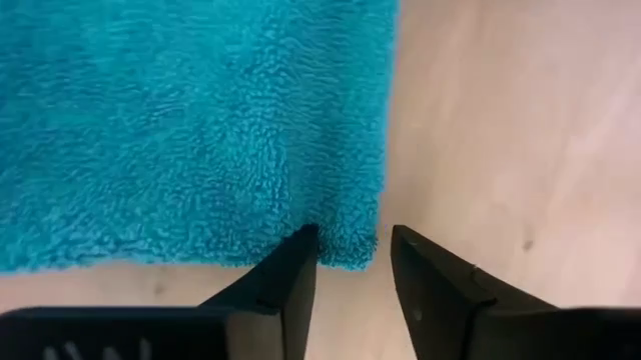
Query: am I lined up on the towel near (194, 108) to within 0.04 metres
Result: no
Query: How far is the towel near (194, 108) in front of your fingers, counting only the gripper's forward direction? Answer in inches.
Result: approximately 0.5 inches
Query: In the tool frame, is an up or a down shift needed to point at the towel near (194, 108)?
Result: up
